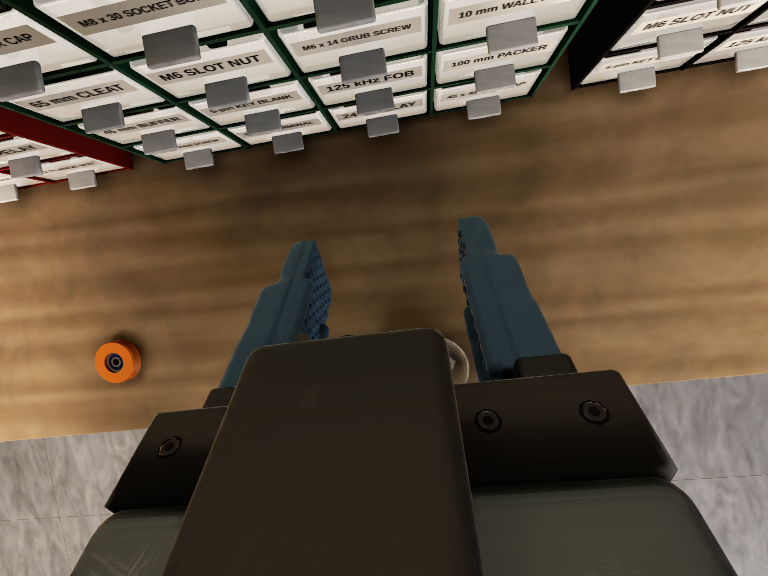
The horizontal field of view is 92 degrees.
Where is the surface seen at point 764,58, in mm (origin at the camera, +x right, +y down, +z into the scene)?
(424, -256, 418)

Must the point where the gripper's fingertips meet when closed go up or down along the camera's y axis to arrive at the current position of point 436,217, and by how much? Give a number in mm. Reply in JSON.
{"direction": "up", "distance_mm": 80}

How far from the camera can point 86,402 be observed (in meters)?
0.57

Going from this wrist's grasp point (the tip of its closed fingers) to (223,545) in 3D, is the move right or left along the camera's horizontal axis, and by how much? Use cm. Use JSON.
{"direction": "left", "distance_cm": 1.8}

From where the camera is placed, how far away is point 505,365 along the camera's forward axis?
0.09 m

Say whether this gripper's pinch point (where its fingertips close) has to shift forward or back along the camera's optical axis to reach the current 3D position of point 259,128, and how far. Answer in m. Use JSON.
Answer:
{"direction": "forward", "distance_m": 0.253}

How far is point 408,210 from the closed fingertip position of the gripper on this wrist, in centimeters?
35.2

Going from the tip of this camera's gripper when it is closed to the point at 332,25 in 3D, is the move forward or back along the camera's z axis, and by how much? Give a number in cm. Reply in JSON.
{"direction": "forward", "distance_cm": 9.0}

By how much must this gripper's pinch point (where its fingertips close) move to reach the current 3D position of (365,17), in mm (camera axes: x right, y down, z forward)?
(-15, -164, 87)

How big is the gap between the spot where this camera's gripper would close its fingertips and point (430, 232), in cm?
34.9

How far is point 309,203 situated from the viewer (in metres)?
0.51

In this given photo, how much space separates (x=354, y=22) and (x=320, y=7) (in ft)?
0.08

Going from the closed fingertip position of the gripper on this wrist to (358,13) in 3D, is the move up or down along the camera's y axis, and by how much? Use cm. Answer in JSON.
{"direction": "up", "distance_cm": 16.7}

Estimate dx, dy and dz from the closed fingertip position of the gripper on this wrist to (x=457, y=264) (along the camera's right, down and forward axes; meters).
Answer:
(0.095, -0.018, 0.338)

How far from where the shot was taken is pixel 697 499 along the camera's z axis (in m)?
1.36

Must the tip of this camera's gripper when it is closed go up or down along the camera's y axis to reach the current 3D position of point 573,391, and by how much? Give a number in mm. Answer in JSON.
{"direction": "down", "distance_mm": 32}

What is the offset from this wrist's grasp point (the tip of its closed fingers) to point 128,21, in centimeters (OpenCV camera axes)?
(-17.1, -16.3, 8.9)

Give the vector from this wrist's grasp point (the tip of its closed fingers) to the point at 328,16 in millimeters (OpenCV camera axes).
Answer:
(-39, -167, 90)

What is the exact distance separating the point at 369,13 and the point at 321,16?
0.03 m
